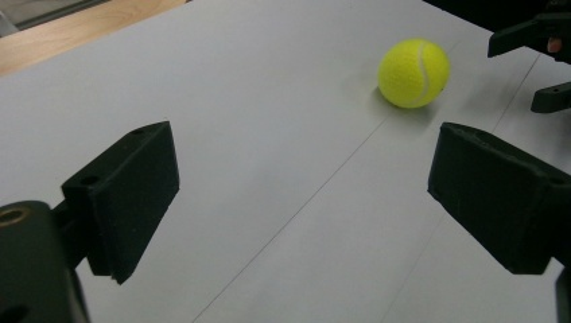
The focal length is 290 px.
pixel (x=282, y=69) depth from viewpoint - 32.9 cm.
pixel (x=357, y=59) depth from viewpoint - 35.5 cm.
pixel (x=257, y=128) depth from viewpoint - 27.6 cm.
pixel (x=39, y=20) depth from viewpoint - 145.5 cm.
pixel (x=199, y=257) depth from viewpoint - 20.3 cm.
